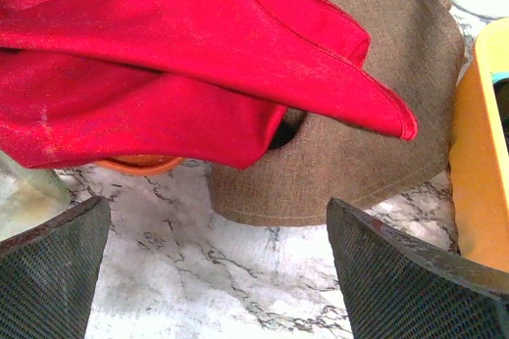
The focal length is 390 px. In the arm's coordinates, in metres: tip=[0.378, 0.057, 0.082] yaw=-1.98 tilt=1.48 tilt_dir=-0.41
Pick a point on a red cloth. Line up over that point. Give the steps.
Red cloth: at (178, 57)
Going straight down, the gripper lands at: (204, 269)
Offset right in the picture ≈ -0.014 m
Offset up in the picture ≈ 0.073 m
Picture right, in the arm's axes = (cos(yaw), sin(yaw)) = (cos(-1.98), sin(-1.98)) = (-0.398, -0.917)
Picture up, in the arm's axes = (-sin(yaw), cos(yaw)) = (0.917, -0.398)
Move = offset right × picture right + offset up × picture up = -0.014 × (-0.398, -0.917) + 0.073 × (0.917, -0.398) = (0.073, -0.016) m
Goal = tip + move = (0.378, 0.057) + (0.073, -0.016) = (0.451, 0.041) m
Length of the move = √(0.073² + (-0.016)²) = 0.075 m
Lined up to begin with (within 0.02 m)? 0.075 ≥ 0.02, so no
